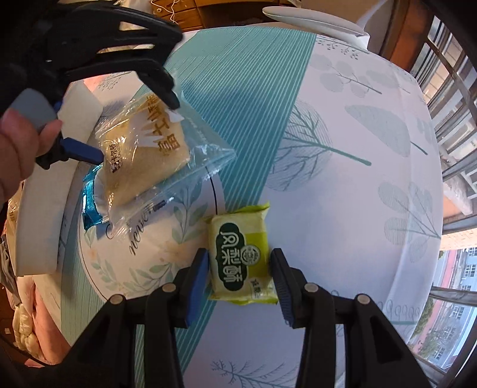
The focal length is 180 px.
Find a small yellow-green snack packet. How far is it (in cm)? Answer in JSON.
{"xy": [239, 249], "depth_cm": 11.1}
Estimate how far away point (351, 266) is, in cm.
11.6
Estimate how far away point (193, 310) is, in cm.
6.9
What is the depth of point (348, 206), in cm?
12.7
